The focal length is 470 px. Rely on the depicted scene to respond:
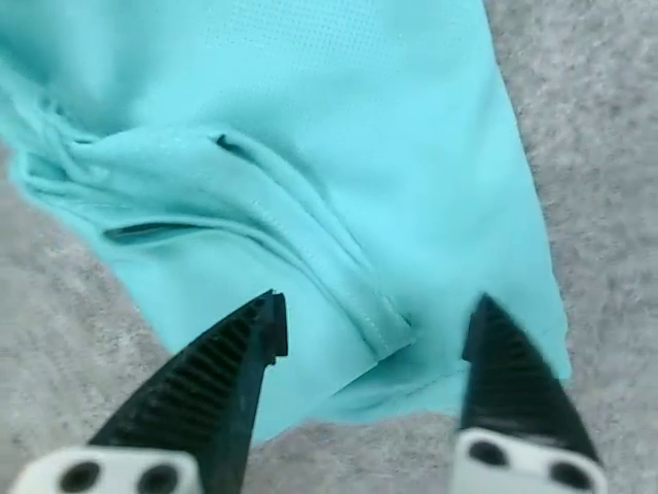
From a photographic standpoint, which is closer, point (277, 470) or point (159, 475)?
point (159, 475)

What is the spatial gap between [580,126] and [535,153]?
0.049 ft

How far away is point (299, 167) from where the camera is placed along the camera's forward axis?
145mm

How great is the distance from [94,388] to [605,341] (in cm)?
20.9

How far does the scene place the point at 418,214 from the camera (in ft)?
0.498

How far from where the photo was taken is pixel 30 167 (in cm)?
14.9

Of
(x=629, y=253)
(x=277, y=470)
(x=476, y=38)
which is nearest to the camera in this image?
(x=476, y=38)

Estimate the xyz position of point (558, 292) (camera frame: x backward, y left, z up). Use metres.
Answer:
(-0.173, -0.087, -0.019)

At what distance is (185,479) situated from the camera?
0.070 metres

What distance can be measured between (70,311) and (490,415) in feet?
0.530

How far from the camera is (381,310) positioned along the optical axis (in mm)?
156

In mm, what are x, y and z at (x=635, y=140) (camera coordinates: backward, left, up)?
(-146, -98, 32)

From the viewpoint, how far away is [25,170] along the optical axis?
0.150 metres

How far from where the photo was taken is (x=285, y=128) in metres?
0.143

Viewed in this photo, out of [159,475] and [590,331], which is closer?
[159,475]

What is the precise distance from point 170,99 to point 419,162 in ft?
0.257

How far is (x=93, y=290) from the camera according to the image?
6.95 inches

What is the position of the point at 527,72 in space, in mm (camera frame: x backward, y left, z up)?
(-138, -60, 50)

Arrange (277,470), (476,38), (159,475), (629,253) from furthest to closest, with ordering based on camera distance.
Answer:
(277,470) > (629,253) > (476,38) > (159,475)

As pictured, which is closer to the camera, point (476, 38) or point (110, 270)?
point (476, 38)

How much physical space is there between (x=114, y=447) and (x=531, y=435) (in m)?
0.068

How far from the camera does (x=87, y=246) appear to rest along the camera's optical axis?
16.8cm
